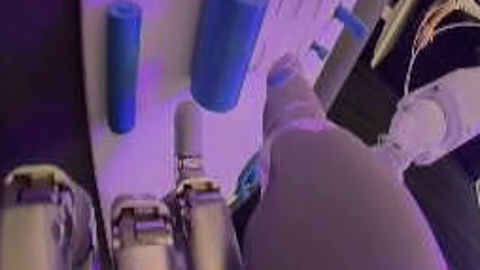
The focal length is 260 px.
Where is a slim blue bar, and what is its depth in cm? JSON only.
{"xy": [123, 61], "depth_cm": 9.0}
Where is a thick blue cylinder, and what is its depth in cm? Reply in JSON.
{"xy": [227, 38], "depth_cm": 12.2}
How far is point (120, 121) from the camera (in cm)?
10.7
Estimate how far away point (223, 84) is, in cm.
14.0
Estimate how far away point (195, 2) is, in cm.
12.4
